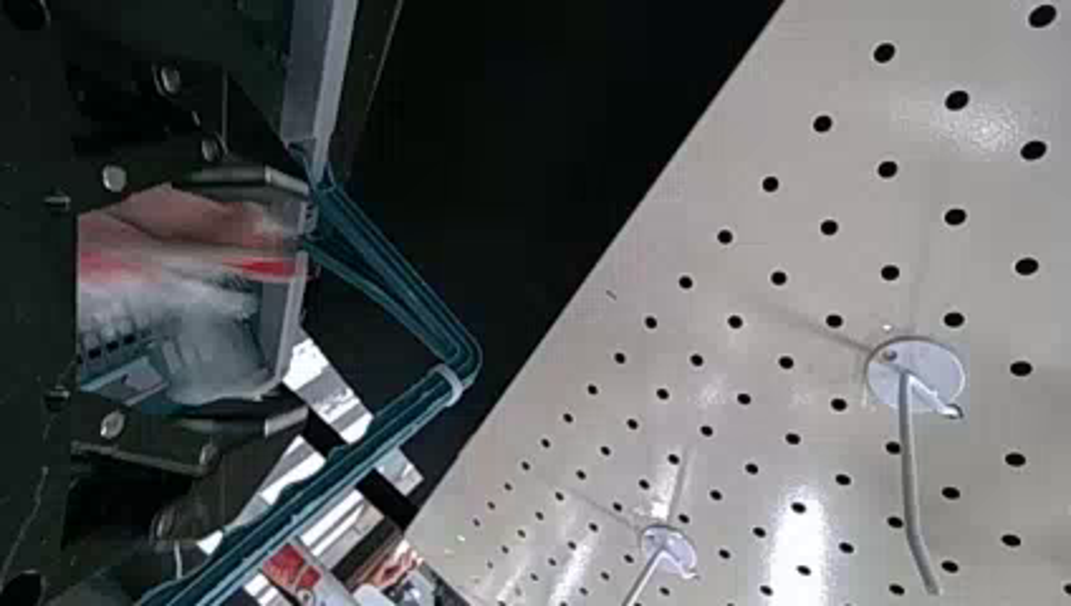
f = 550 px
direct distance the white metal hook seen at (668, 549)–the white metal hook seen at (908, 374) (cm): 17.2
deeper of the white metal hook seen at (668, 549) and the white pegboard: white metal hook
